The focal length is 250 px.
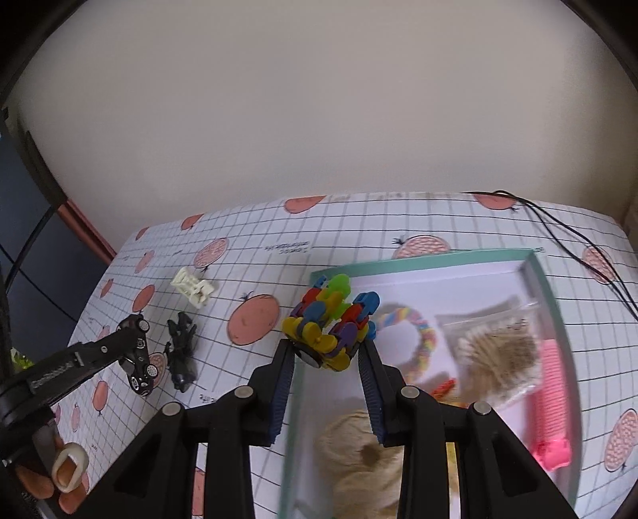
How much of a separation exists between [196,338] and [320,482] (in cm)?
22.4

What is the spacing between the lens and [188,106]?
33.3 centimetres

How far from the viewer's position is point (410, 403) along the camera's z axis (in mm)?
68

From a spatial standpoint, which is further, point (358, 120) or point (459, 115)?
point (358, 120)

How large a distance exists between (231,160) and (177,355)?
0.375 meters

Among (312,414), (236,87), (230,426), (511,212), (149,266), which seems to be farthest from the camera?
(149,266)

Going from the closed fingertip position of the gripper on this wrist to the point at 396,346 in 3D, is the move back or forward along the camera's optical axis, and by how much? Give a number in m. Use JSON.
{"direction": "forward", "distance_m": 0.066}

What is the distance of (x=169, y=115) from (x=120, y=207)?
0.608 metres

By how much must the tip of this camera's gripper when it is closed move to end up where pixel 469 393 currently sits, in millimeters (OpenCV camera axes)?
(104, 44, 11)

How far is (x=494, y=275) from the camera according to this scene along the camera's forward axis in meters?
0.202

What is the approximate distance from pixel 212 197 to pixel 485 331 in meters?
0.578

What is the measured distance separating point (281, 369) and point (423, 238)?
23.3 cm

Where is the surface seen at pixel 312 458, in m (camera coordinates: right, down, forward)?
(-0.009, 0.143, 0.160)

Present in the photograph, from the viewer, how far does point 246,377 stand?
226 mm

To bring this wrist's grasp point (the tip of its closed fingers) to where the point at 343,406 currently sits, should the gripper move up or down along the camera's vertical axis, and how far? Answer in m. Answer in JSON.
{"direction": "down", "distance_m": 0.065}

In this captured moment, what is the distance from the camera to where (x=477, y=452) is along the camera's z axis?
0.046 m

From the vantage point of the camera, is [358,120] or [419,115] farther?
[358,120]

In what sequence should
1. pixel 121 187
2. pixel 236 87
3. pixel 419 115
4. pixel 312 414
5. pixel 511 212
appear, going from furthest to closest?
1. pixel 121 187
2. pixel 236 87
3. pixel 419 115
4. pixel 511 212
5. pixel 312 414

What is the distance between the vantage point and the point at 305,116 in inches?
12.60

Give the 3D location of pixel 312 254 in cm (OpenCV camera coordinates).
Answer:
(-1.4, -3.2, 30.0)

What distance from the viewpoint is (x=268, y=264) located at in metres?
0.315

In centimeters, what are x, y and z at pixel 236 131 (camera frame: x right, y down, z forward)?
(-15.8, -27.2, 36.7)

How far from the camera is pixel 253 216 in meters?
0.400

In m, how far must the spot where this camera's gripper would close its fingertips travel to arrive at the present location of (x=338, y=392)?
0.083

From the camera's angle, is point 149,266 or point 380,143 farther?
point 149,266

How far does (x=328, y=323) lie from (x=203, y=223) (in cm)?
44.7

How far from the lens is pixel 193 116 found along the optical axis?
13.86 inches
